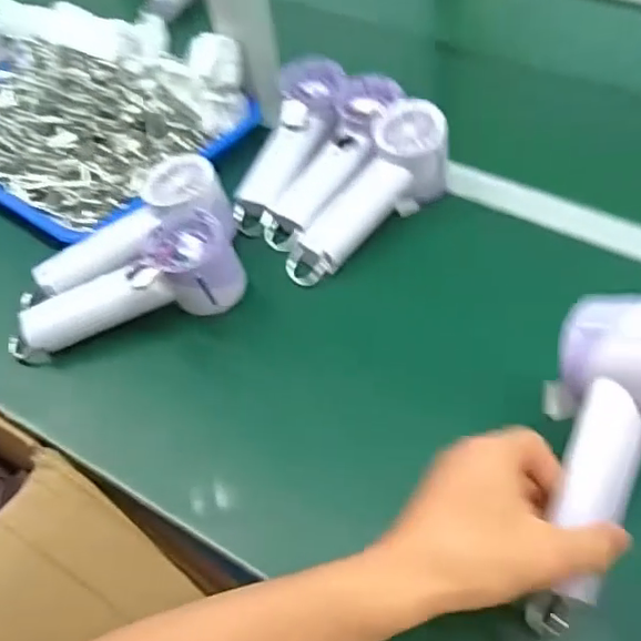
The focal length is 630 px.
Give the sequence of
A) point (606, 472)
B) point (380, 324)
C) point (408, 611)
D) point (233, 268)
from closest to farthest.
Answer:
1. point (408, 611)
2. point (606, 472)
3. point (233, 268)
4. point (380, 324)

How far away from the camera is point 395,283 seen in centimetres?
60.4

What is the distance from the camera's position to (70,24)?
0.77m

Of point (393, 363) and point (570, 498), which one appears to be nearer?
point (570, 498)

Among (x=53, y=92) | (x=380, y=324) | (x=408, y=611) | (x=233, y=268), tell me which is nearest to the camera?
(x=408, y=611)

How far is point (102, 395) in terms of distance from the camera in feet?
1.85

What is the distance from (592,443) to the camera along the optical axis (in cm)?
32.9

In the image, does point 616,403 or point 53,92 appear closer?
point 616,403

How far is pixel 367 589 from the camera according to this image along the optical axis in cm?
29.1

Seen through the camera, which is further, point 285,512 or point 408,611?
point 285,512

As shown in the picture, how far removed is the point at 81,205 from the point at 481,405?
421 mm

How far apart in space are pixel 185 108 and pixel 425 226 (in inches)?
11.26

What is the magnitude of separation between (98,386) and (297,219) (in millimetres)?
231

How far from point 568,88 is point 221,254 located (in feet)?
2.51

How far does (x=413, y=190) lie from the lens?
0.58 meters

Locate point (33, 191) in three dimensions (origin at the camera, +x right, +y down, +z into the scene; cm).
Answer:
(-27.0, -11.8, 65.4)

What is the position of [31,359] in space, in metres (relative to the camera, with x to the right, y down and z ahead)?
(-0.236, 0.036, 0.544)

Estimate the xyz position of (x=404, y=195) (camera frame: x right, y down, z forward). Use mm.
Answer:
(78, -110, 584)

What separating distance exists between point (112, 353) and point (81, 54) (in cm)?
37.7

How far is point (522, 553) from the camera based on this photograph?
27.7 centimetres

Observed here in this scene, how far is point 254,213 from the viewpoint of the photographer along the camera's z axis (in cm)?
61.1

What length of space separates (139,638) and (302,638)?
0.08 metres

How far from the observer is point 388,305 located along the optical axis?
23.64 inches
